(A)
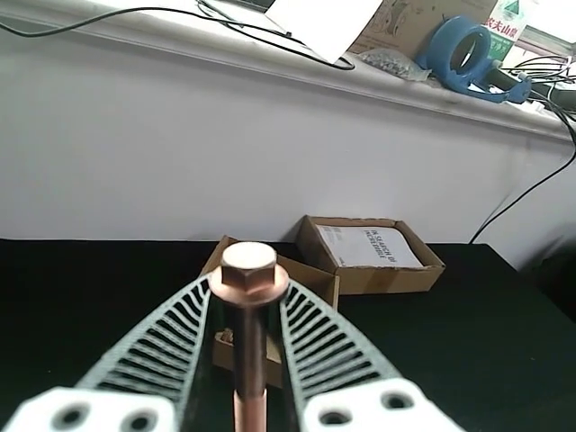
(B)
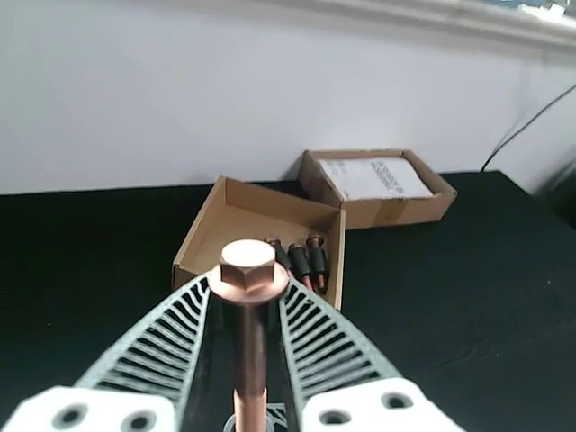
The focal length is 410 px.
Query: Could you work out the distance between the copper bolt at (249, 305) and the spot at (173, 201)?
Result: About 15.3 in
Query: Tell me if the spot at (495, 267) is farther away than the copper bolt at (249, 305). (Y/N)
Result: Y
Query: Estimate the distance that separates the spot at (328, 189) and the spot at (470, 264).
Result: About 8.2 in
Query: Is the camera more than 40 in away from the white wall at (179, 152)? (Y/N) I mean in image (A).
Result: N
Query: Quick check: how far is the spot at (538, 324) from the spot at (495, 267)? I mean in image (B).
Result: About 3.4 in
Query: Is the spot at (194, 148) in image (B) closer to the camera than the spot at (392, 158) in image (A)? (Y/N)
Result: Y
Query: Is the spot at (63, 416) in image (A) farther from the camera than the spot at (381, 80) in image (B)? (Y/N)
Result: N
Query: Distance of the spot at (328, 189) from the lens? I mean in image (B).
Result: About 19.9 in
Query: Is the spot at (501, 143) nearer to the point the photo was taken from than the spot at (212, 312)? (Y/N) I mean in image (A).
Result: N
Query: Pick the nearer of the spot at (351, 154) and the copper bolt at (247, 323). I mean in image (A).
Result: The copper bolt at (247, 323)
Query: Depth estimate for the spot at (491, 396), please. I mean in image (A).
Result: About 19.0 in
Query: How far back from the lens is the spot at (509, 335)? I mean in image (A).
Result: About 23.4 in
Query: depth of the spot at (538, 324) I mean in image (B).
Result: About 18.7 in
